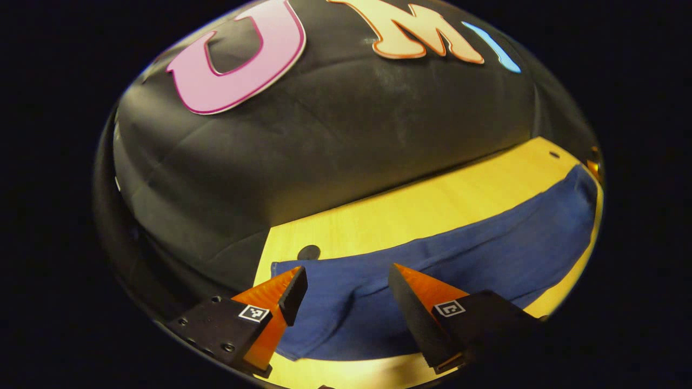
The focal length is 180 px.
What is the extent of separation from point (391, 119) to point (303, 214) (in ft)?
1.31

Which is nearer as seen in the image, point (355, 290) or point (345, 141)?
point (355, 290)

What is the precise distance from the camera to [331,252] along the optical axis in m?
0.39

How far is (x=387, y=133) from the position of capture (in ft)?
1.21

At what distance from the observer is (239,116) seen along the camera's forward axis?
0.941ft

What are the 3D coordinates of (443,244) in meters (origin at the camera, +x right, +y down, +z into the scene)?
(0.187, 0.102, 0.282)

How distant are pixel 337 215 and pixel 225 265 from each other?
0.62m

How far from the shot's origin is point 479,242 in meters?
0.24

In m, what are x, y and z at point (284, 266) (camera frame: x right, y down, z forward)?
(-0.149, 0.192, 0.374)

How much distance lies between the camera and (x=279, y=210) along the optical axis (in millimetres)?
507

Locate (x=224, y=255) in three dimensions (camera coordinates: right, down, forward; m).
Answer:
(-0.535, 0.292, 0.584)

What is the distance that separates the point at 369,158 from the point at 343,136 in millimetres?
92

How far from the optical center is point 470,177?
413 millimetres

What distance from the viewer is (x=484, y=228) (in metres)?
0.26

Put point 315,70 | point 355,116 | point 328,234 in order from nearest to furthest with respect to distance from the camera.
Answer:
point 315,70 → point 355,116 → point 328,234

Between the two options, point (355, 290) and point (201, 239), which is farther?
point (201, 239)

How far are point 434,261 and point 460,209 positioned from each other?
17.4 centimetres

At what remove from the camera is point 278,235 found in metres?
0.51

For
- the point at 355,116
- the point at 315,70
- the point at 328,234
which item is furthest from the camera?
the point at 328,234

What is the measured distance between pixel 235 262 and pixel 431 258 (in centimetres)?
76.4

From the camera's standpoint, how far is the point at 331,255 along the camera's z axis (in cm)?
38.0

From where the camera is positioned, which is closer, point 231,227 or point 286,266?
point 286,266

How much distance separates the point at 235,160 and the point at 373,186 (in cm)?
38.0
